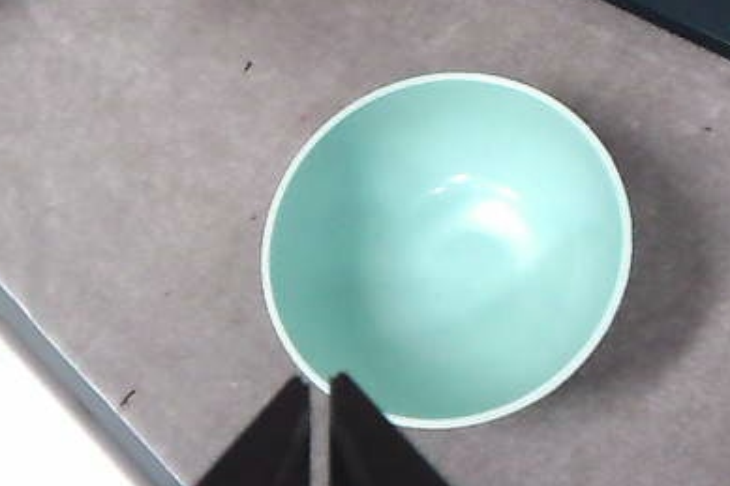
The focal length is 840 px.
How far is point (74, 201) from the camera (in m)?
0.399
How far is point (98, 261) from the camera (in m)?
0.380
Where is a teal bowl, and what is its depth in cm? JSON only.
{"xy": [447, 241], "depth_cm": 31.6}
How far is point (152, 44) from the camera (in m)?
0.418
